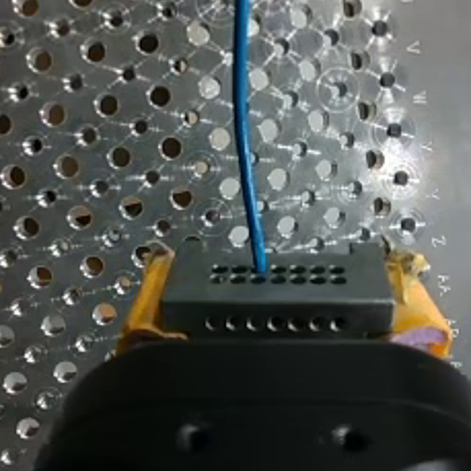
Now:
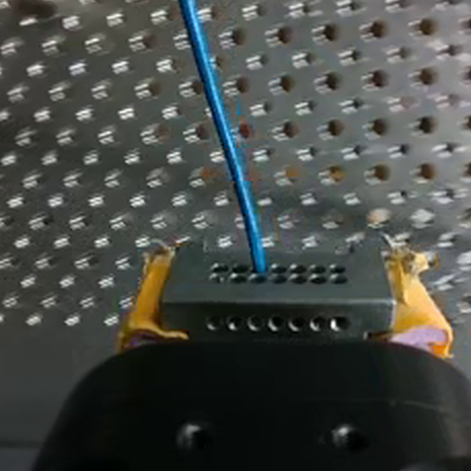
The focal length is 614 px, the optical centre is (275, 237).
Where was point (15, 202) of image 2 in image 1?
out of view
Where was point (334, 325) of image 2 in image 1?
moved
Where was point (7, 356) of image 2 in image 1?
out of view
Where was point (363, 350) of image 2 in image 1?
on the gripper
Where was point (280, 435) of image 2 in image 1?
on the gripper
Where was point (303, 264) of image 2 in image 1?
on the gripper
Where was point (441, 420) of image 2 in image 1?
on the gripper
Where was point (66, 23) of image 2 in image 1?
out of view
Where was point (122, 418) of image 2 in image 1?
on the gripper
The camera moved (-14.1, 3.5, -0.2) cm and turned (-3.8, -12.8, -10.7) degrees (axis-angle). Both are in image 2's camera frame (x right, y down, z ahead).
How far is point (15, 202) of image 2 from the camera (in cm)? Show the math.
Match in image 1: out of view, so can't triangulate
Estimated depth ~ 29.6 cm
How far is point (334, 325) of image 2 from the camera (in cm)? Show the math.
Match in image 1: it moved, so can't triangulate
Estimated depth ~ 11.2 cm
